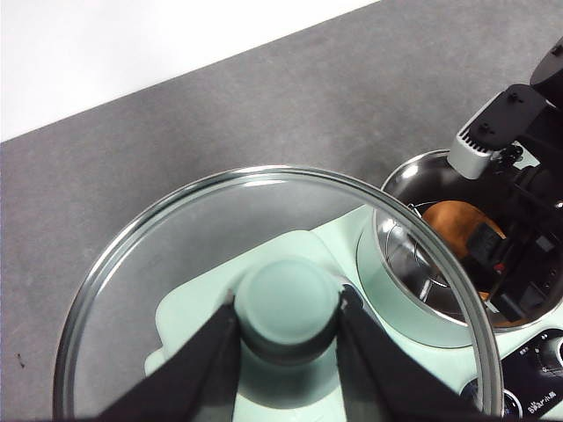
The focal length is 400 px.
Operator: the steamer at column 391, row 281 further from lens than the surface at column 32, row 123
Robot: No
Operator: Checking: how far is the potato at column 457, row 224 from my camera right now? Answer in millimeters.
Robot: 344 millimeters
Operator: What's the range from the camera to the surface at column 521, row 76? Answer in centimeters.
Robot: 58.6 centimeters
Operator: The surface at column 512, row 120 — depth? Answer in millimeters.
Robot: 245 millimeters
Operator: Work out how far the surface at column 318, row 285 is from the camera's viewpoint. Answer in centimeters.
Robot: 11.2 centimeters
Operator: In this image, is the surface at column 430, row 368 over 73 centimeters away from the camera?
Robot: No
